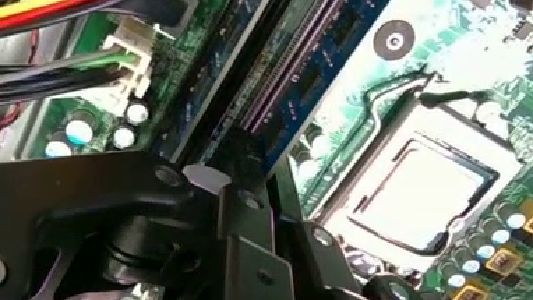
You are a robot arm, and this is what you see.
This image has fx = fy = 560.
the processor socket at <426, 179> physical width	5.3 cm
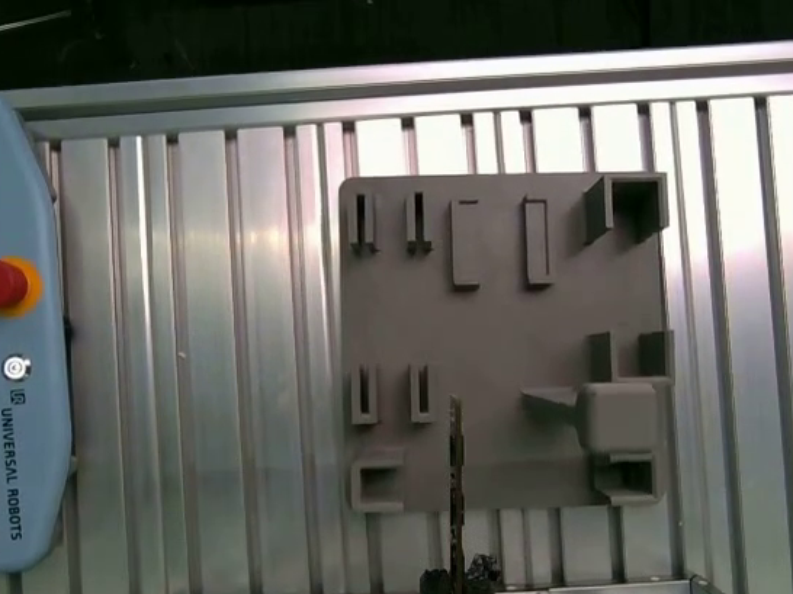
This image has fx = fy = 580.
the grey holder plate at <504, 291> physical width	20.0 cm
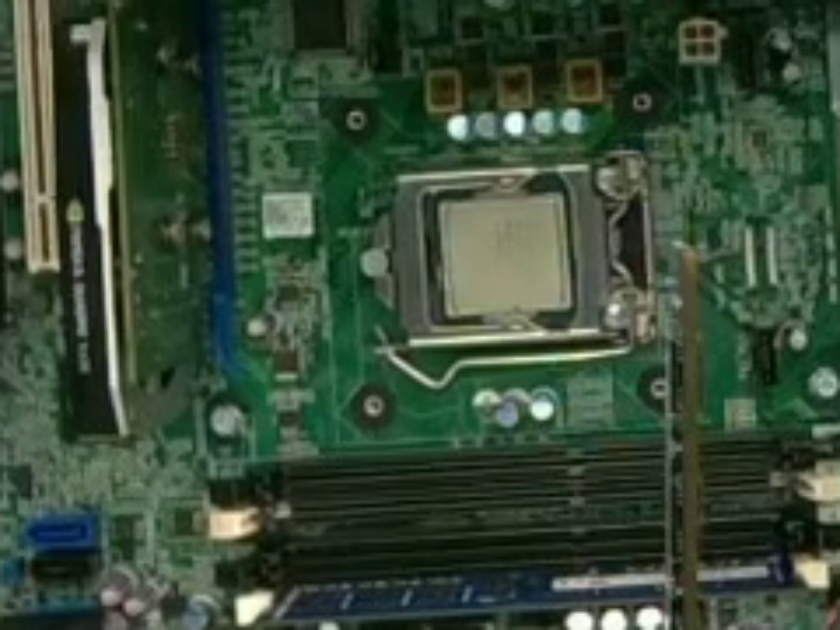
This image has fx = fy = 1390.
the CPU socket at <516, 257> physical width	4.5 cm
